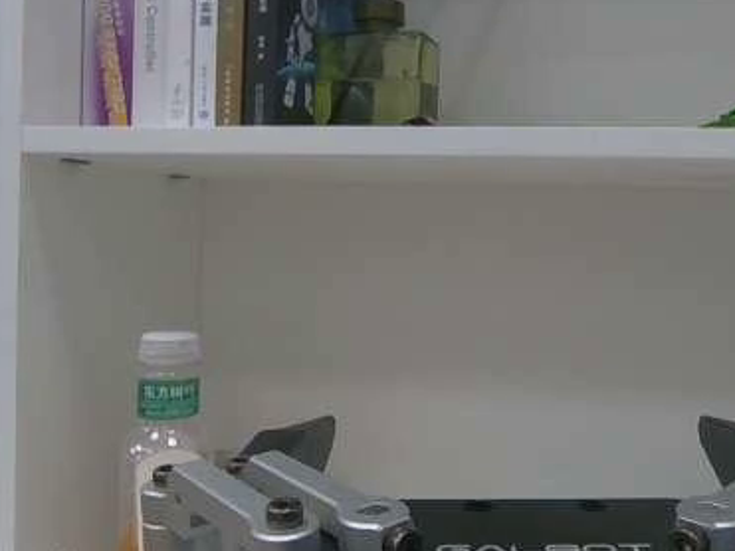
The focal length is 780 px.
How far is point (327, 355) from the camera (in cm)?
73.7
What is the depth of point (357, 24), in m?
0.614
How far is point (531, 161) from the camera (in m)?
0.504
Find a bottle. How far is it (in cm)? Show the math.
Location: (381, 68)
Endpoints: (317, 60), (438, 60)
Span in pixels = 438 - 317 = 121 px
True span ≈ 9.4 cm
Distance = focal length * true span / span in pixels = 780 * 9.4 / 121 = 60.6 cm
